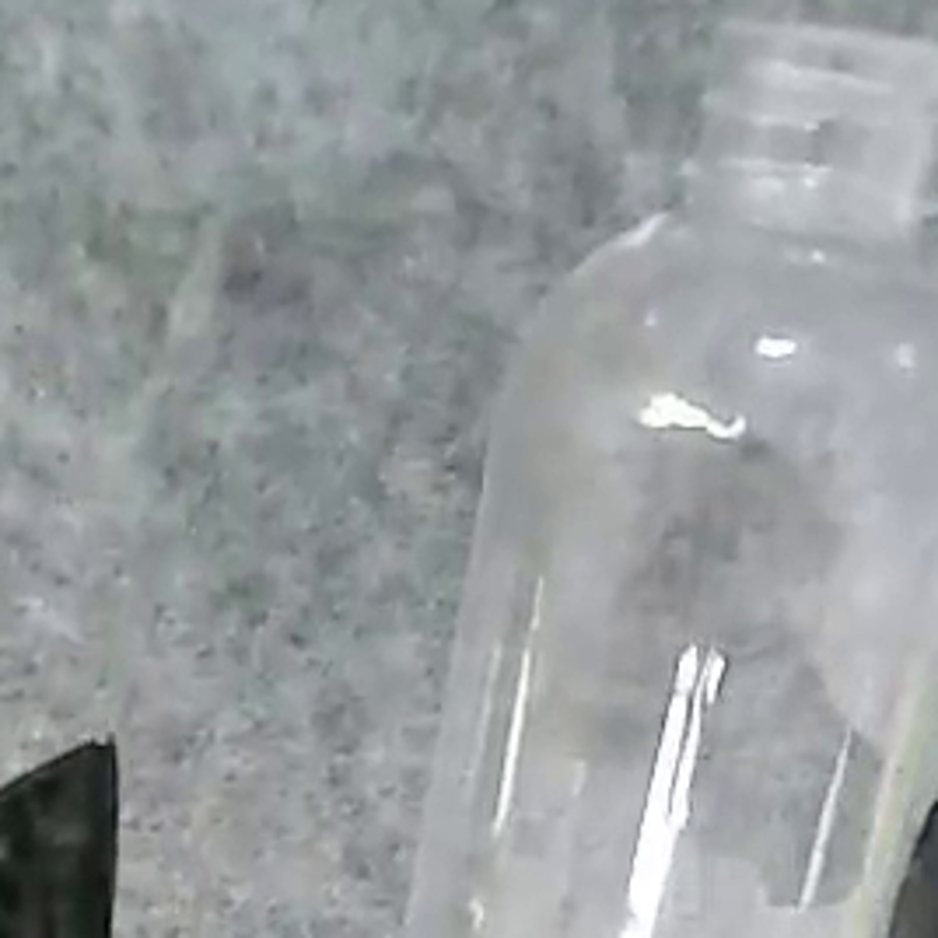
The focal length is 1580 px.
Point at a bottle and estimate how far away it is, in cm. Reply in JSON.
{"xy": [754, 463], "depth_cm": 14.9}
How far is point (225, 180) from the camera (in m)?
0.14
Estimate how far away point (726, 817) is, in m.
0.16
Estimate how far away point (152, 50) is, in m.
0.14
